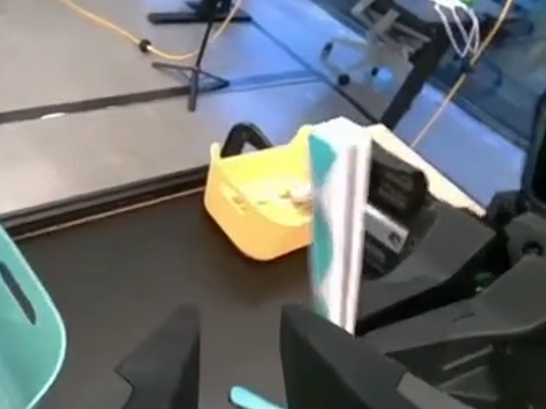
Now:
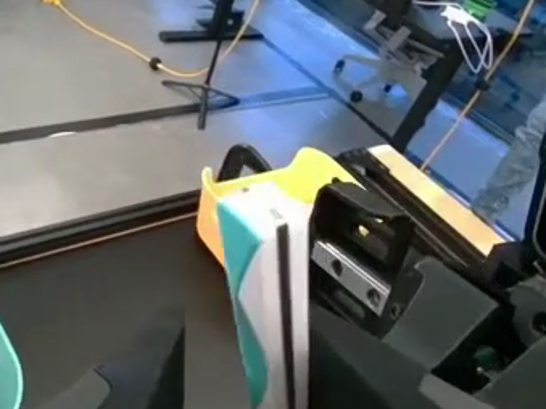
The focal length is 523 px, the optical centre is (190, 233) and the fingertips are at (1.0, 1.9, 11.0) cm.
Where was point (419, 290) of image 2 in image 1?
[432, 227]
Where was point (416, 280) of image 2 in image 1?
[430, 220]
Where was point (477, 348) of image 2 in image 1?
[478, 272]
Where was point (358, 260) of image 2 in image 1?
[381, 209]
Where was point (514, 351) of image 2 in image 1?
[505, 269]
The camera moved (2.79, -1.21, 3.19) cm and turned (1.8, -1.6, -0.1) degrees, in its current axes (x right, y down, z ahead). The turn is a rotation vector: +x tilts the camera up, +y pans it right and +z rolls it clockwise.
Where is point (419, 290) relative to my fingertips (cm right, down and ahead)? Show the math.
Match in image 1: (432, 227)
Lens distortion: small
Without the rotation = (432, 227) rotated by (-1.8, 1.6, 0.1) degrees = (450, 244)
Disparity in y = 244 − 290 = -46 px
Pixels from centre = 244 − 233 = 11 px
Depth = (focal length × move down − pixels from centre × move ahead) / disparity = (523 × (-1.21) − 11 × 3.19) / (-46) = (-632.83 − 35.09) / (-46) = -667.92 / (-46) = 14.5 cm
Right of the camera = (x − centre x) × depth / focal length = (419 − 190) × 14.5 / 523 = 6.3 cm
Down from the camera = (y − centre y) × depth / focal length = (290 − 233) × 14.5 / 523 = 1.6 cm
Offset = (right, down, depth) − fingertips = (6.3, 1.6, 14.5) − (1.0, 1.9, 11.0) = (5.3, -0.3, 3.5) cm
Would the fingertips close on that exact spot? no
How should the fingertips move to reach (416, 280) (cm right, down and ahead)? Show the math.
Match in image 1: (430, 220)
Lens distortion: small
Without the rotation = (430, 220) rotated by (-1.8, 1.6, 0.1) degrees = (448, 237)
Disparity in y = 237 − 280 = -43 px
Pixels from centre = 237 − 233 = 4 px
Depth = (focal length × move down − pixels from centre × move ahead) / disparity = (523 × (-1.21) − 4 × 3.19) / (-43) = (-632.83 − 12.76) / (-43) = -645.59 / (-43) = 15.0 cm
Right of the camera = (x − centre x) × depth / focal length = (416 − 190) × 15.0 / 523 = 6.5 cm
Down from the camera = (y − centre y) × depth / focal length = (280 − 233) × 15.0 / 523 = 1.3 cm
Offset = (right, down, depth) − fingertips = (6.5, 1.3, 15.0) − (1.0, 1.9, 11.0) = (5.5, -0.6, 4.0) cm
Would the fingertips close on that exact spot? no
